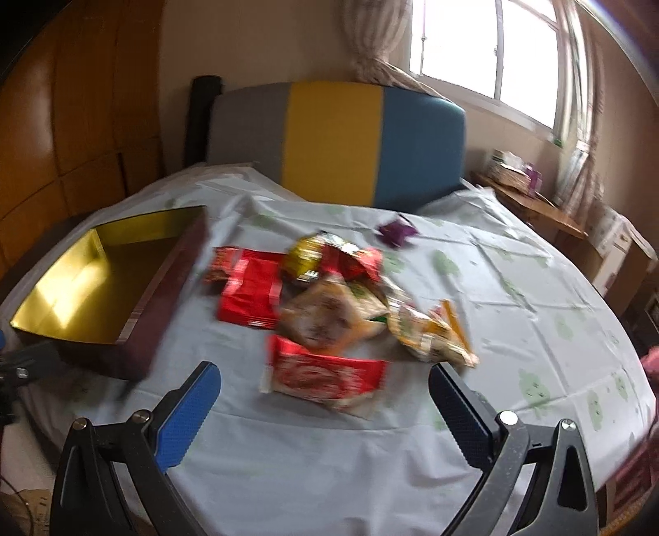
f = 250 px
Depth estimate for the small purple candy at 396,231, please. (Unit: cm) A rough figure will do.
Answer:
40 centimetres
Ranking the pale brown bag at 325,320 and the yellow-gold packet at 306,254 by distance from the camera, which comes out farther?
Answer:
The yellow-gold packet
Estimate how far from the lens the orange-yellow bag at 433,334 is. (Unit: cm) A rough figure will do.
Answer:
21 centimetres
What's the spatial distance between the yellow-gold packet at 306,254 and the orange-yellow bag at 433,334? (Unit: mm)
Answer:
163 millimetres
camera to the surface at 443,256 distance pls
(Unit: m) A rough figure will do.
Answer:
0.38 metres
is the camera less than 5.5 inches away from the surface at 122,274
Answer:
Nope
